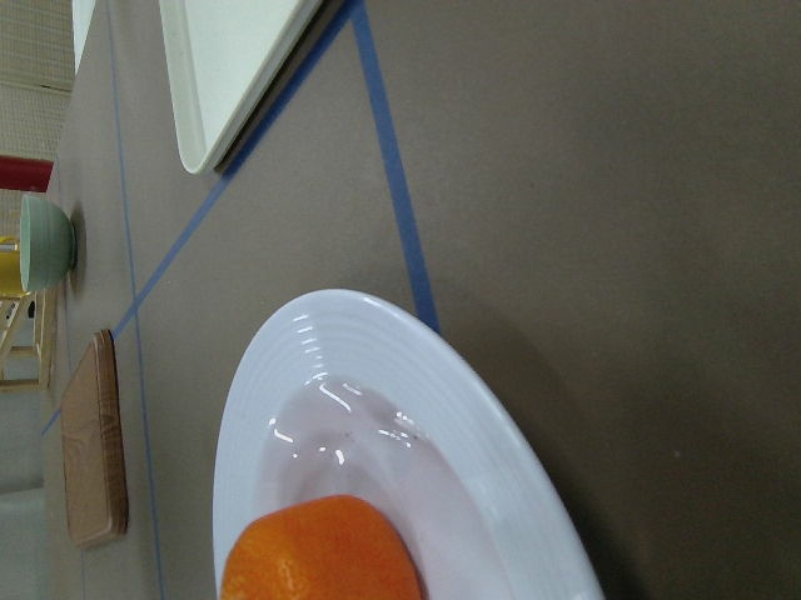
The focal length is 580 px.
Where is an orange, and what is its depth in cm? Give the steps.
Pixel: (327, 549)
Edges: (233, 547), (404, 547)
Span in pixels = 404 - 233 = 171 px
Physical span: about 5.8 cm
Distance = focal length * physical span / span in pixels = 580 * 5.8 / 171 = 19.7 cm
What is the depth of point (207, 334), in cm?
39.2
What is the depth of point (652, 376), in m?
0.14
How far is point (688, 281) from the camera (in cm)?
13.4
